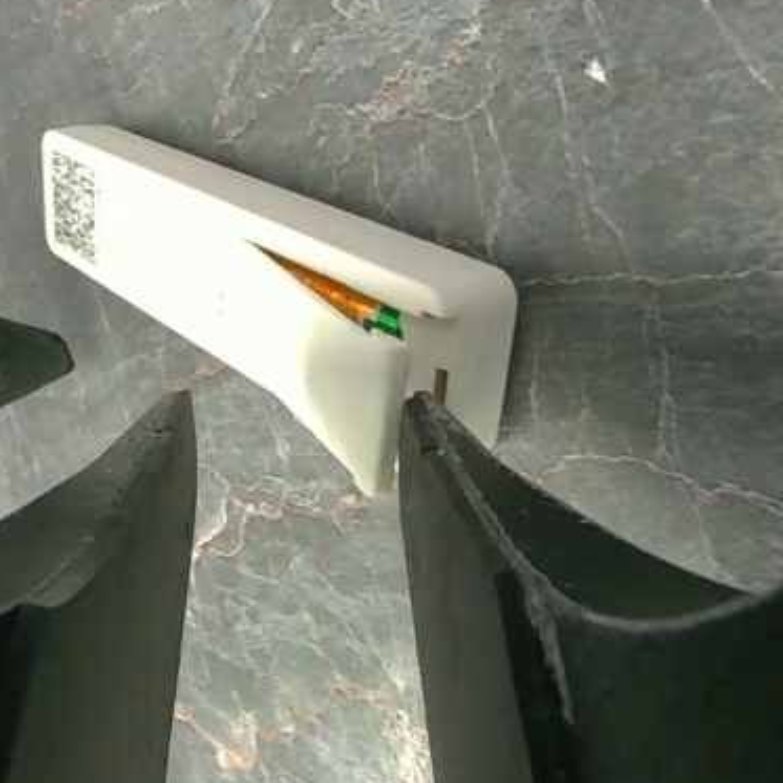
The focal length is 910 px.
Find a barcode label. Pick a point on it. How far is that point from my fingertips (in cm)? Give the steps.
Where the fingertips would meet: at (298, 409), depth ≈ 15.0 cm
Barcode label: at (74, 179), depth ≈ 23.3 cm
Forward = object depth − fingertip depth = 23.3 − 15.0 = 8.3 cm
Right of the fingertips ≈ -5.9 cm
Down from the fingertips ≈ -5.0 cm
Total distance = √(forward² + right² + down²) = √(8.3² + (-5.9)² + (-5.0)²) = 11.3 cm
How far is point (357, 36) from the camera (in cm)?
17.4
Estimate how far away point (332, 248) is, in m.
0.159
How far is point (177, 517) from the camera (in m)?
0.120
